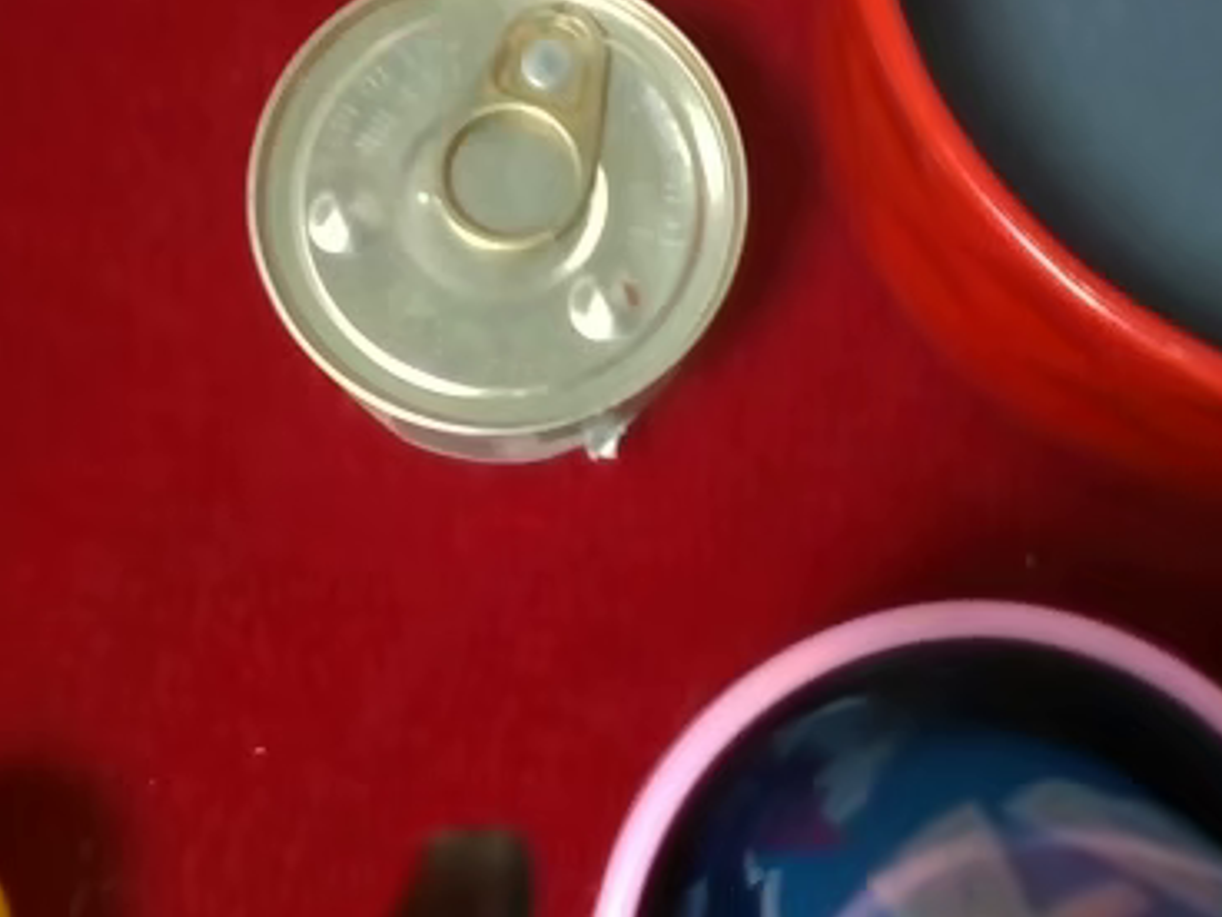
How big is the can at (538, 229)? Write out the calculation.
True size ≈ 6.7 cm
Edge pixels: (301, 49), (692, 346)
Size in the image = sqrt((692 - 301)^2 + (346 - 49)^2) = 491 px
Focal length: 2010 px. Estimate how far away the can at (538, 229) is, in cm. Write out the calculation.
Distance = focal length * true size / size in the image = 2010 * 6.7 / 491 = 27.4 cm
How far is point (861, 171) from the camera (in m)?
0.28
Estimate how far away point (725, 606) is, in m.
0.29
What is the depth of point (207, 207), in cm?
30.3
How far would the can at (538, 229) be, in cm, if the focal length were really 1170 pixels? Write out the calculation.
Distance = focal length * true size / size in the image = 1170 * 6.7 / 491 = 16.0 cm
